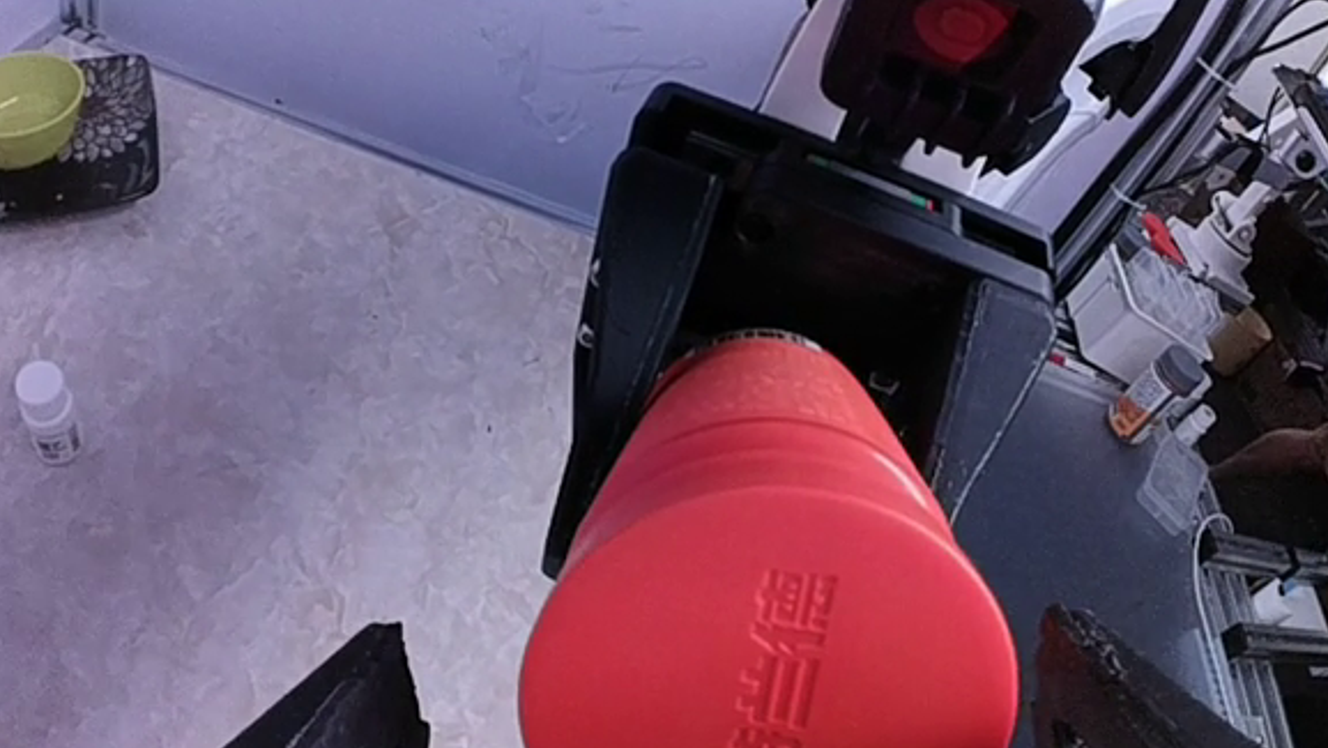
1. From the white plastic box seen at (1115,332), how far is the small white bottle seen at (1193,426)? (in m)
0.155 metres.
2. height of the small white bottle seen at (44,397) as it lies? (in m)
0.059 metres.
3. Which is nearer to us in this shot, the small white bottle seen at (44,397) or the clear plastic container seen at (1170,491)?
The small white bottle.
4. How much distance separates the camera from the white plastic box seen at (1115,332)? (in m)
0.814 metres.
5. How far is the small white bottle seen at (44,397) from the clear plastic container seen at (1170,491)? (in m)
0.930 metres.
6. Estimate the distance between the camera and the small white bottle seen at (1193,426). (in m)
0.807 metres.
